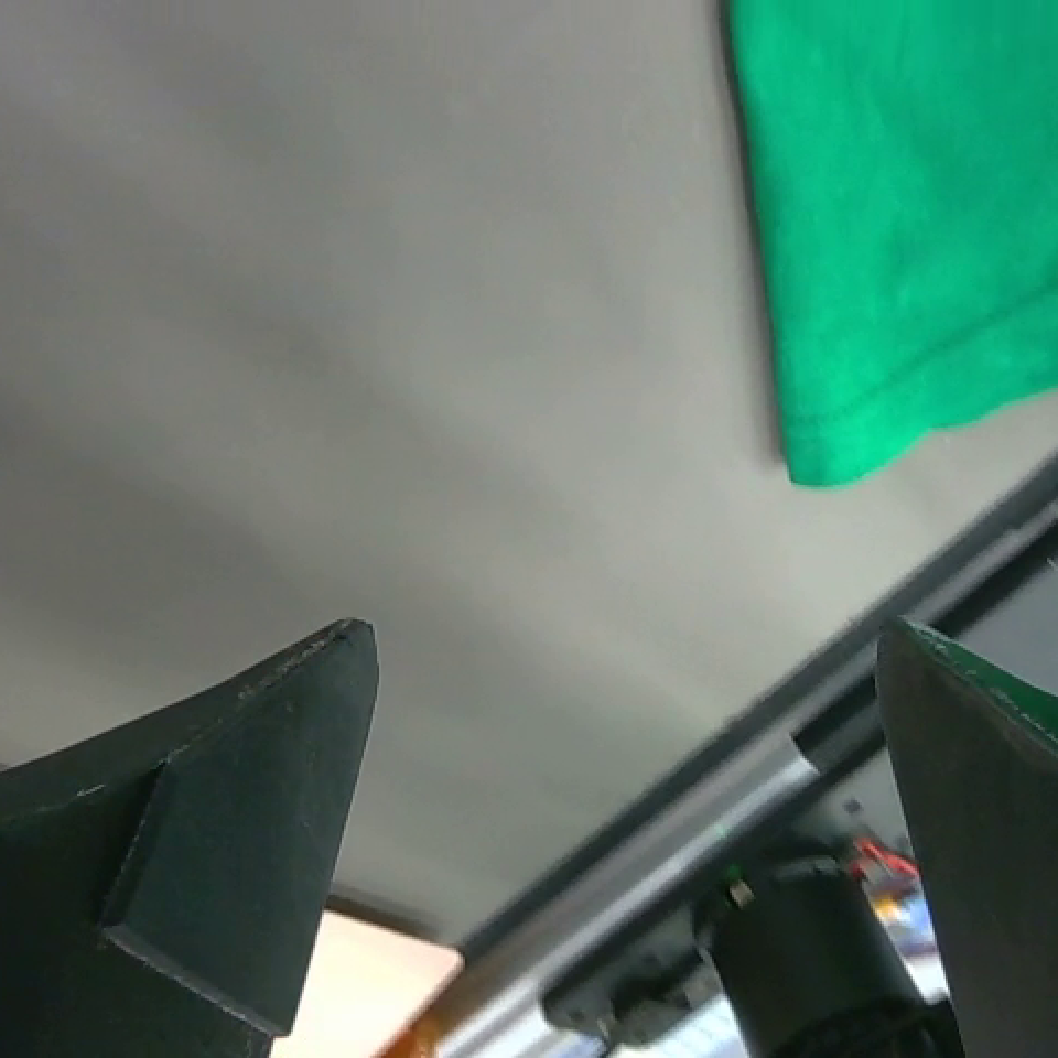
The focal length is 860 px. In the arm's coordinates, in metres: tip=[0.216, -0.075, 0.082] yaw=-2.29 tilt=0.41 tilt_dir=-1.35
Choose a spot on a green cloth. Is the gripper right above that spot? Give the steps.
Green cloth: pixel (1019, 197)
Spot straight below the gripper: (550, 456)
Error right in the image ~ 0.113 m
Error up in the image ~ 0.055 m
Image right, in the arm's axes = (cos(yaw), sin(yaw)) = (cos(-2.29), sin(-2.29)) = (-0.659, -0.752)
Image up, in the arm's axes = (-sin(yaw), cos(yaw)) = (0.752, -0.659)
Move = error right * image right + error up * image up = 0.113 * (-0.659, -0.752) + 0.055 * (0.752, -0.659) = (-0.033, -0.121) m
Target = tip + move = (0.216, -0.075) + (-0.033, -0.121) = (0.183, -0.196) m
Distance to move = sqrt((-0.033)**2 + (-0.121)**2) = 0.125 m
Lined up (within 0.02 m)? 0.125 >= 0.02, so no
